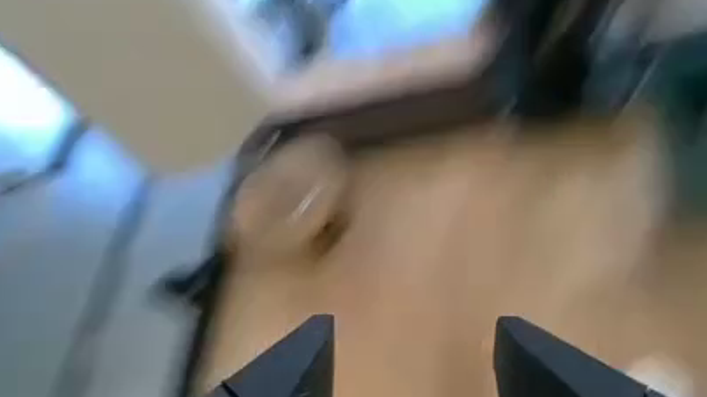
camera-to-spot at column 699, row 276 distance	41.1 cm
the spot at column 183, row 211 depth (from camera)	212.2 cm
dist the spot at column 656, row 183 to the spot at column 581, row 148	7.5 cm
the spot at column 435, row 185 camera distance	56.9 cm
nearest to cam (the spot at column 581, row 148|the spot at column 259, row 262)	The spot at column 581, row 148
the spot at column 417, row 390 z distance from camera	45.2 cm
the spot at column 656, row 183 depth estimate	46.8 cm
